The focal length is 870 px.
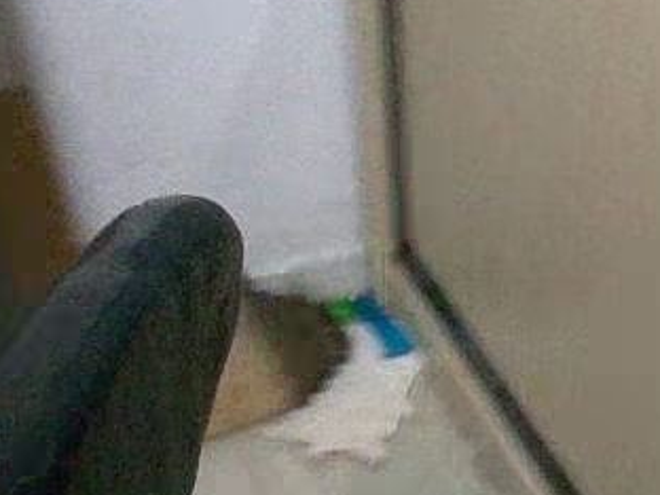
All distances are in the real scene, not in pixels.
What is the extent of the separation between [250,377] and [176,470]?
982 mm

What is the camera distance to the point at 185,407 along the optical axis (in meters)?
0.086

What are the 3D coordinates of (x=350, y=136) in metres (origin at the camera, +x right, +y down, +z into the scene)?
(0.026, -0.136, 1.054)

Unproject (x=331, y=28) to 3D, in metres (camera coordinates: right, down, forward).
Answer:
(0.002, -0.246, 0.965)

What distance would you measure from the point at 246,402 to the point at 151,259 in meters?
0.977

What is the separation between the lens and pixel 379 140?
3.565 feet

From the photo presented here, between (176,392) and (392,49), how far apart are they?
104.5 cm

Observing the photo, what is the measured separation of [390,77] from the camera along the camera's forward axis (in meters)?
1.079

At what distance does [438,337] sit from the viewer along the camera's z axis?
1103mm

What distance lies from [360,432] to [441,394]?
0.400 feet

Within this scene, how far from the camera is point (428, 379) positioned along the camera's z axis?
1.109 m

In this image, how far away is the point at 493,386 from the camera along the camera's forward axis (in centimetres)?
104.7

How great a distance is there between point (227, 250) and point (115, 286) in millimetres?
21

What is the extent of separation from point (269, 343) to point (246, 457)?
0.452 ft

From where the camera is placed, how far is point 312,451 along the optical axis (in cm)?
103.1

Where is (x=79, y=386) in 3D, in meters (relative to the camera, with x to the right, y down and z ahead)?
(-0.018, 0.010, 0.068)

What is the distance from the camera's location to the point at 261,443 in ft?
3.474

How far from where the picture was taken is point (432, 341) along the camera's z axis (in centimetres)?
111.9
